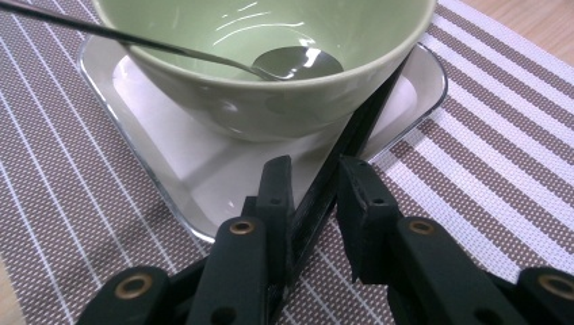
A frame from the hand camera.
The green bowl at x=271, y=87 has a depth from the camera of 8cm.
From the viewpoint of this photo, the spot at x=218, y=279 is 5cm away.
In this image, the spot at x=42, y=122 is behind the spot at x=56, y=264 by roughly 3cm.
